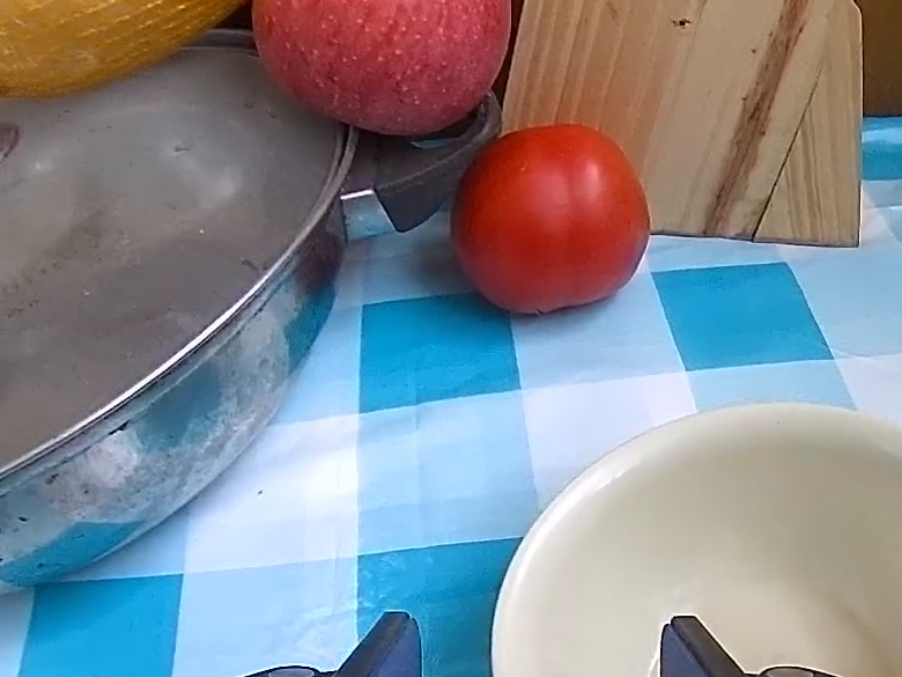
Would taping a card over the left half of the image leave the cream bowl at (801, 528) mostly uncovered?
yes
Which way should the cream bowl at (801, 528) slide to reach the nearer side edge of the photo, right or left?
right
